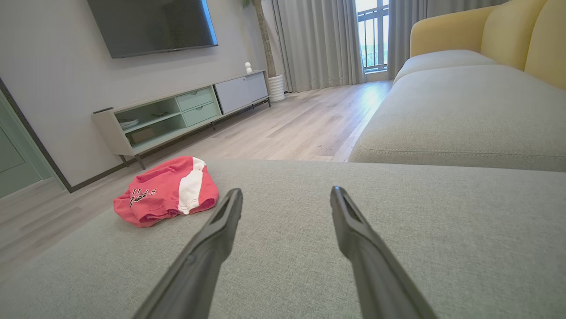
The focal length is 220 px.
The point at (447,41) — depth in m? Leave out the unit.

2.00

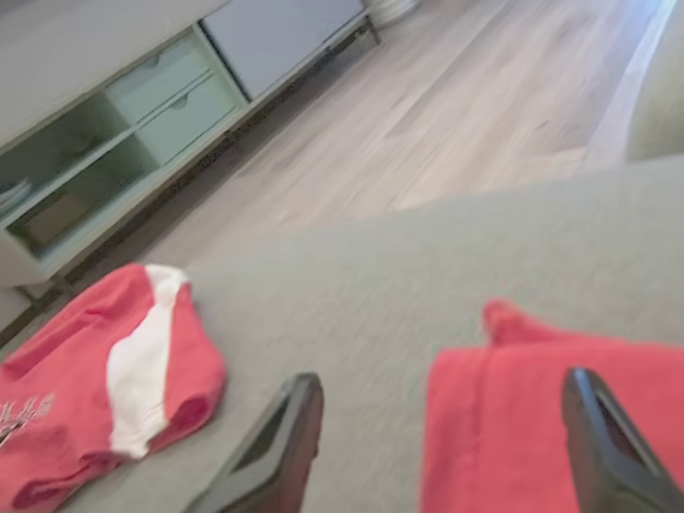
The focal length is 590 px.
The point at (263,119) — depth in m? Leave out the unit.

2.93

